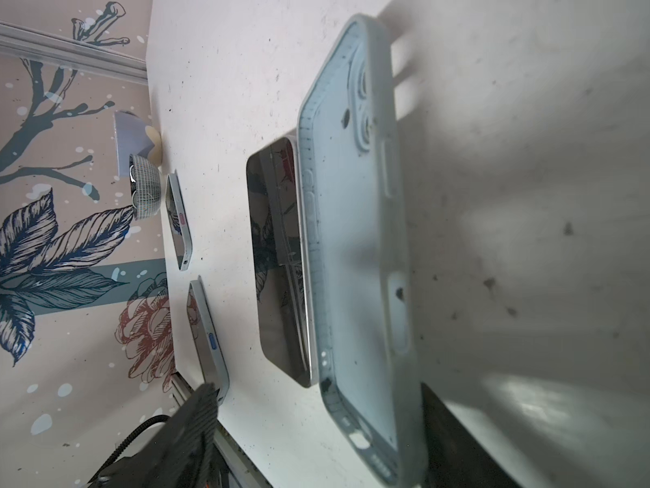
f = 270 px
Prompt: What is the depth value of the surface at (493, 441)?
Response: roughly 9.6 cm

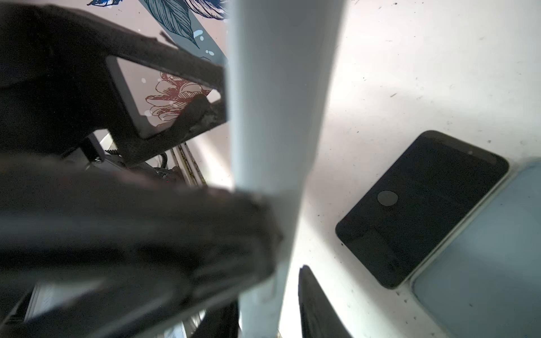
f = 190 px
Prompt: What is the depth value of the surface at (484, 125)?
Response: roughly 18.7 cm

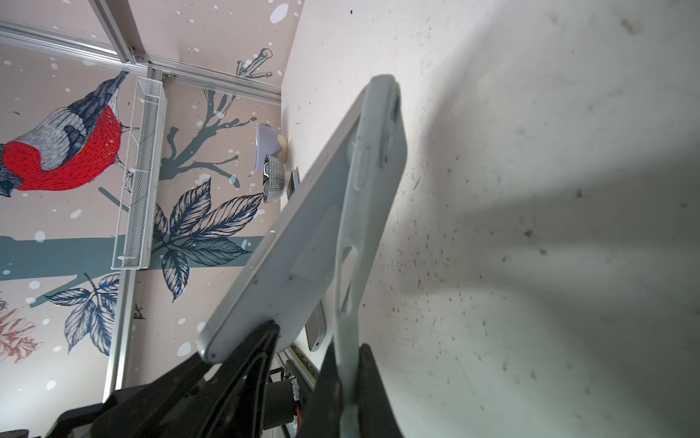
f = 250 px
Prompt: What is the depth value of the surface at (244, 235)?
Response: roughly 75.8 cm

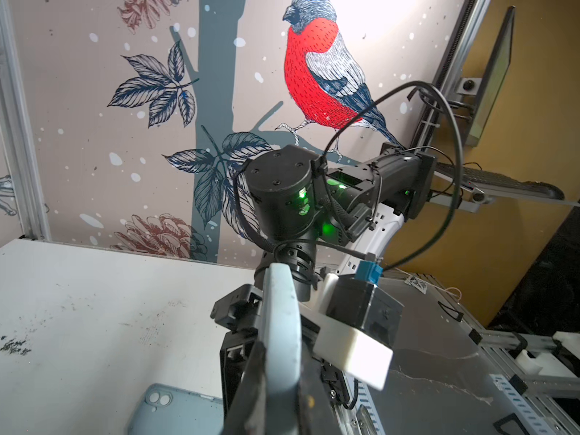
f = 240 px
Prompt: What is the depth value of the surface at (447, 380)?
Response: roughly 57.1 cm

